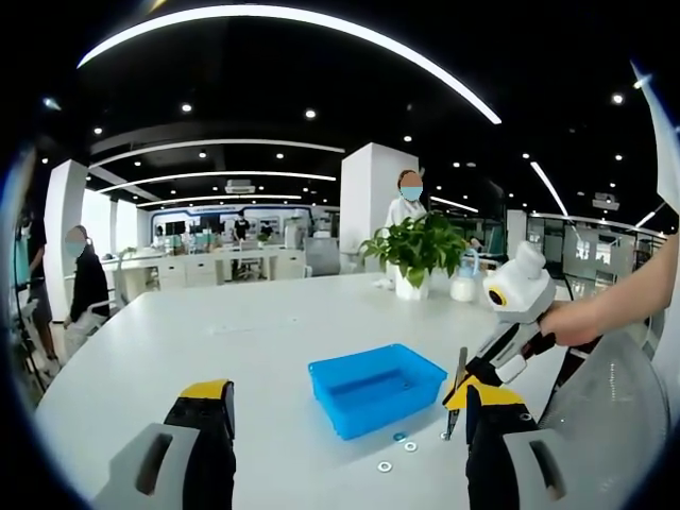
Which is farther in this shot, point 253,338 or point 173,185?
point 173,185

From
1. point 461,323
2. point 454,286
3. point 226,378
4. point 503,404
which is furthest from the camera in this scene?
point 454,286

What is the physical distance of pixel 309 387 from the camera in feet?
1.08

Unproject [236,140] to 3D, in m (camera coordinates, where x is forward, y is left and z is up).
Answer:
(2.776, 1.868, 2.202)

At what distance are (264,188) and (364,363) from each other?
5159mm

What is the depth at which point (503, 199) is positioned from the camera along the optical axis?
1.61m

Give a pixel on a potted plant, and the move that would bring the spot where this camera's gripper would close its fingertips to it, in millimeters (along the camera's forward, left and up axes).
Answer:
(420, 250), offset (601, -222, 147)

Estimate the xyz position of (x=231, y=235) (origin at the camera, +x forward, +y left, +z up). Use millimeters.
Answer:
(4497, 2741, 945)

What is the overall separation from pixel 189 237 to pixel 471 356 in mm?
5482

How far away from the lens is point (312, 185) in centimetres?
481.2

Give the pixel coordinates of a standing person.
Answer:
(409, 203)

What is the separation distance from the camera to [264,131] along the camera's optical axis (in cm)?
267.4

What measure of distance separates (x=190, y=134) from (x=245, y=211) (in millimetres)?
2405

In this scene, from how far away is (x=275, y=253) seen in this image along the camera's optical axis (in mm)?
2772

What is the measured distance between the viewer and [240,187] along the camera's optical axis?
4419 mm

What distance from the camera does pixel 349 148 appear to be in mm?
3393

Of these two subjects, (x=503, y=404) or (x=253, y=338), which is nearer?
(x=503, y=404)

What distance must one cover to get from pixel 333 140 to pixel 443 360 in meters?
3.66

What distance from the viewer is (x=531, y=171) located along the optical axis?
2876 millimetres
